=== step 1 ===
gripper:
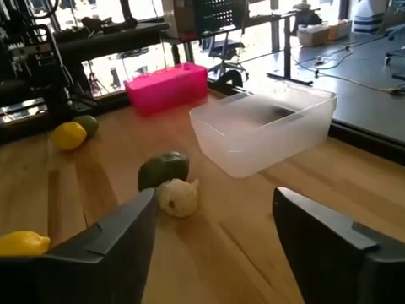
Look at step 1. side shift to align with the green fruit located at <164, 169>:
left: 4.6 cm
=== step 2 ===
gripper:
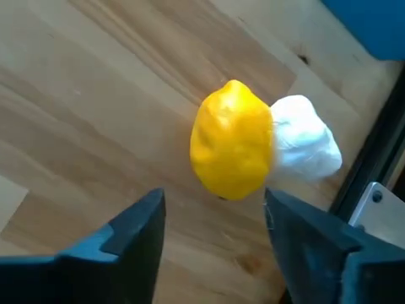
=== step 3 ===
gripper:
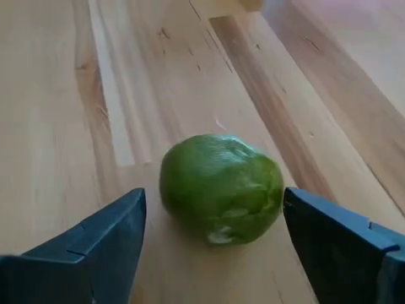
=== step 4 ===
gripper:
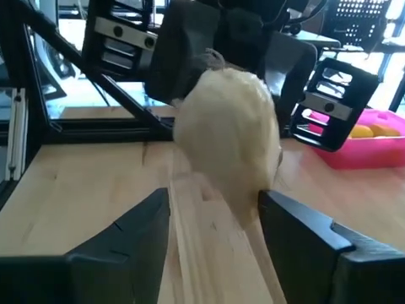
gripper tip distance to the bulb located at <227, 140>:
2.4 cm
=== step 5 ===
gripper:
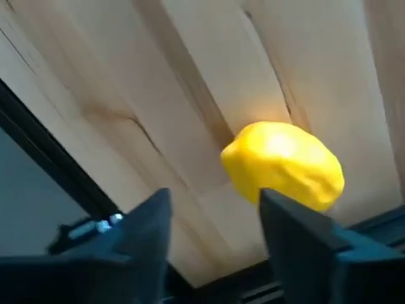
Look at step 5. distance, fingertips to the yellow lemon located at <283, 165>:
4.9 cm
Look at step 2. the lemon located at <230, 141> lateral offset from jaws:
right: 1.1 cm
